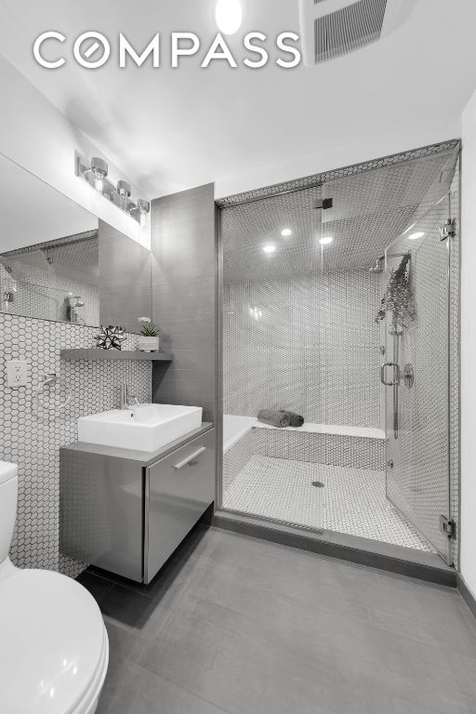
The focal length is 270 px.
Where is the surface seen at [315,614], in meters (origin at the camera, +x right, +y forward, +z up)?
(0.37, 1.29, -1.24)

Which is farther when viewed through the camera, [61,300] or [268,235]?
[268,235]

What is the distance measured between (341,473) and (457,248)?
1871 millimetres

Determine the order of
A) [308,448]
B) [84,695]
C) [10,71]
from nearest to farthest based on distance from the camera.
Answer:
1. [84,695]
2. [10,71]
3. [308,448]

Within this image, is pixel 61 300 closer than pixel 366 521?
Yes

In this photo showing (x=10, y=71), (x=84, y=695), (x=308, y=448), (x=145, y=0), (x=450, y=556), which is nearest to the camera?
(x=84, y=695)

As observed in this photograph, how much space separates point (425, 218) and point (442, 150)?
354 millimetres

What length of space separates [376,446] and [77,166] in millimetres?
2994

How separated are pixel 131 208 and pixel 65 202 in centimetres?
56

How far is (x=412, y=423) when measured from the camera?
194cm

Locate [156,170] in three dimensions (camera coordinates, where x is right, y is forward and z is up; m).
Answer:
(-0.58, 1.91, 1.32)

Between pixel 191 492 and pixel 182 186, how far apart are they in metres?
2.16

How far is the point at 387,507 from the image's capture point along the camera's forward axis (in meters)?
2.06

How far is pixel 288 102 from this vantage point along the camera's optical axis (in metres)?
1.44

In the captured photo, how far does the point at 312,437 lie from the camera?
7.46ft

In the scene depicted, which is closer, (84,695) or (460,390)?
(84,695)

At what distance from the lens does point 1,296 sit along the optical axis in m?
1.14

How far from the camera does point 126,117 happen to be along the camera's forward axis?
1509 mm

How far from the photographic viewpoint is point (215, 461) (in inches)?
78.1

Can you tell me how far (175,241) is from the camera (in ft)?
6.93

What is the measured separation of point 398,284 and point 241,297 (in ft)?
3.90

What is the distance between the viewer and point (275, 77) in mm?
1317

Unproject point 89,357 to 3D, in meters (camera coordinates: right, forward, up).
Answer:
(-0.76, 1.37, 0.00)
